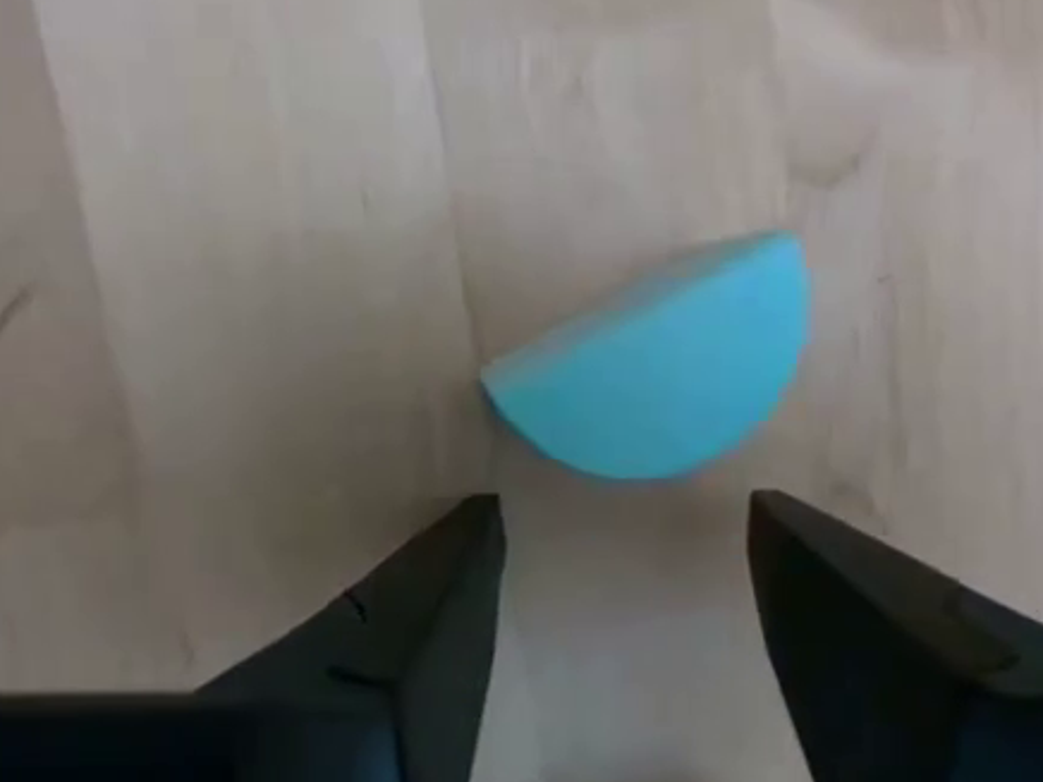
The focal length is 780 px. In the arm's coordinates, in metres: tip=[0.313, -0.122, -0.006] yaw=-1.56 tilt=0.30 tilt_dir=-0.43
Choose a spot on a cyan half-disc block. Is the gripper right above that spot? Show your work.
Cyan half-disc block: at (656, 359)
Where the gripper would land: (608, 522)
Offset right in the picture ≈ 0.003 m
Offset up in the picture ≈ 0.025 m
Picture right, in the arm's axes = (cos(yaw), sin(yaw)) = (cos(-1.56), sin(-1.56)) = (0.011, -1.000)
Picture up, in the arm's axes = (-sin(yaw), cos(yaw)) = (1.000, 0.011)
Move = offset right · picture right + offset up · picture up = 0.003 · (0.011, -1.000) + 0.025 · (1.000, 0.011) = (0.025, -0.003) m
Target = tip + move = (0.313, -0.122) + (0.025, -0.003) = (0.338, -0.125) m
Distance to move = √(0.025² + (-0.003)²) = 0.025 m
Lined up (within 0.02 m)? 0.025 ≥ 0.02, so no
